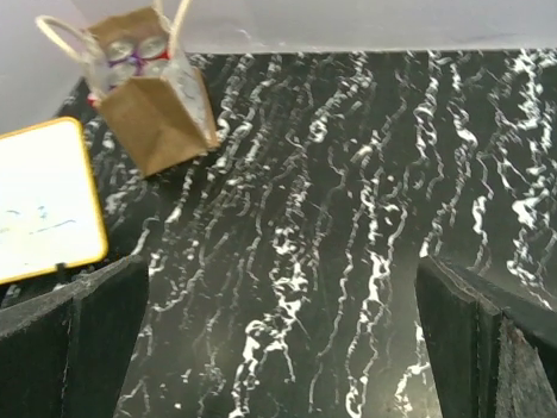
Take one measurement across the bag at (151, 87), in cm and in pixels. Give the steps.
Physical size ≈ 26.0 cm
Endpoints: (122, 15), (182, 161)
Size in pixels = √((182 - 122)² + (161 - 15)²) = 158 px
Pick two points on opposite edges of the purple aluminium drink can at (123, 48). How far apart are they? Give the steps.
Physical size ≈ 5.3 cm
Endpoints: (106, 55), (135, 45)
Size in pixels = √((135 - 106)² + (55 - 45)²) = 31 px
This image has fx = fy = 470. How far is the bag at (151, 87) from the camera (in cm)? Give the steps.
Depth = focal length · physical size / size in pixels = 470 · 26.0 / 158 = 77.3 cm
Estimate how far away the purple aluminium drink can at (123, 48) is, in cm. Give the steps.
Depth = focal length · physical size / size in pixels = 470 · 5.3 / 31 = 80.4 cm
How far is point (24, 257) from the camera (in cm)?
67.6
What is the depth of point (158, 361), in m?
0.579
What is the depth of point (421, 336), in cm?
51.5
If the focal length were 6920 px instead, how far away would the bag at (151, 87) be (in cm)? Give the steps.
Depth = focal length · physical size / size in pixels = 6920 · 26.0 / 158 = 1138.7 cm
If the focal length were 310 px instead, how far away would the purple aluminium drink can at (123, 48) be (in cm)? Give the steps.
Depth = focal length · physical size / size in pixels = 310 · 5.3 / 31 = 53.0 cm
